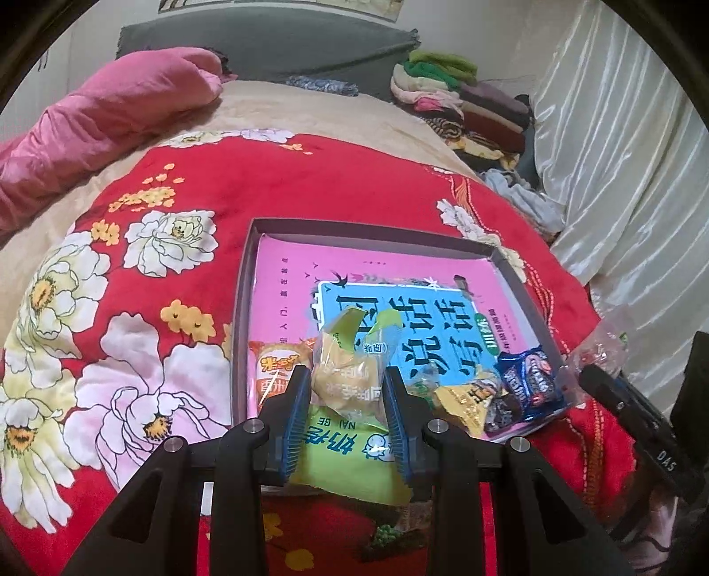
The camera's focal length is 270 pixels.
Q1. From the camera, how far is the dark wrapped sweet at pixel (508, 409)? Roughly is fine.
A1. approximately 0.18 meters

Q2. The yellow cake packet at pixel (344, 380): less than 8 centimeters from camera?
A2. no

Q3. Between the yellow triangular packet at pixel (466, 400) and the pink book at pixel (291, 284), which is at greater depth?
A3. the pink book

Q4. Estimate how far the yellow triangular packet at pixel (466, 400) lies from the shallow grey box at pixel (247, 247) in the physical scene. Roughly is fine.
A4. approximately 0.20 meters

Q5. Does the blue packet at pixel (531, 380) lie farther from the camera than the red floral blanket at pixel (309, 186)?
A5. no

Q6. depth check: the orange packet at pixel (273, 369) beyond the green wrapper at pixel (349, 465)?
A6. yes

